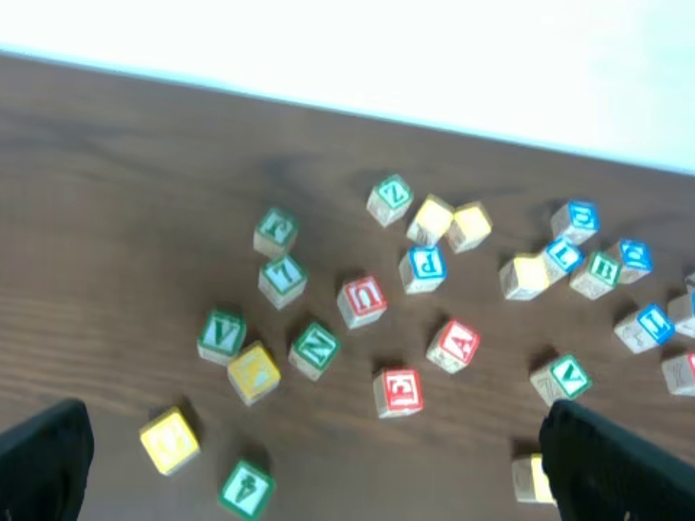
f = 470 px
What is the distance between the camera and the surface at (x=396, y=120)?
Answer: In camera coordinates, the surface at (x=396, y=120) has a depth of 21.6 inches.
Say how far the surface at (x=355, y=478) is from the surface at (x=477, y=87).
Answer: The direct distance between the surface at (x=355, y=478) and the surface at (x=477, y=87) works out to 15.9 inches.
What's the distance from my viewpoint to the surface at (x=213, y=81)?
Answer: The distance from the camera to the surface at (x=213, y=81) comes out to 20.2 inches.
